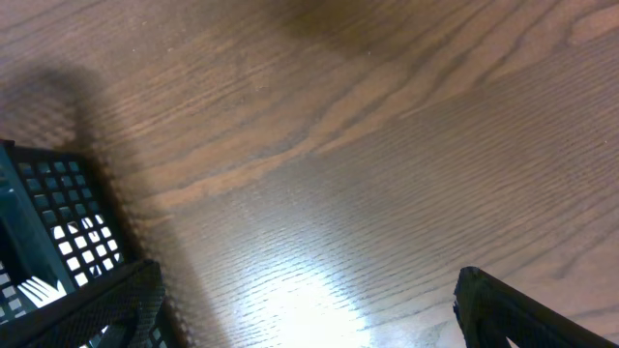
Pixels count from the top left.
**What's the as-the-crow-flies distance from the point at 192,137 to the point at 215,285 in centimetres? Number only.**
13.5

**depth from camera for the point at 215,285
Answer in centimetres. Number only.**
28.6

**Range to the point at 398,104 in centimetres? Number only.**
26.3

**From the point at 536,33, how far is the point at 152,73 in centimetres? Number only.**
32.2

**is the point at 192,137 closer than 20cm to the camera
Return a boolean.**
False

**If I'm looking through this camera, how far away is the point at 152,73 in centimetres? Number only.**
27.2

